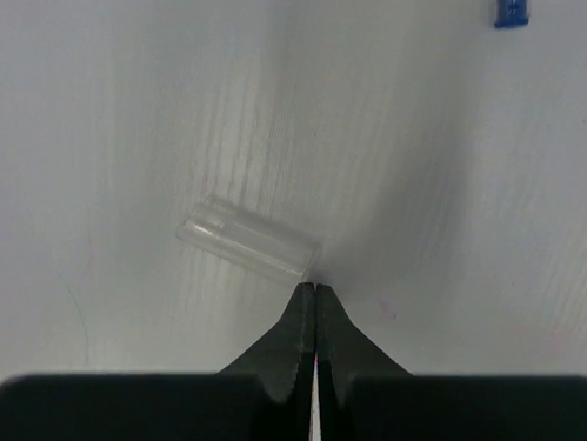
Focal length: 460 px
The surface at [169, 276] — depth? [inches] 6.3 in
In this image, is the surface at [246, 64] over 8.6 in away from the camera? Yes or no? no
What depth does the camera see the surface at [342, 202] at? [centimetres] 14.1 cm
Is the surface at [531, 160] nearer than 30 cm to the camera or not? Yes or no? yes
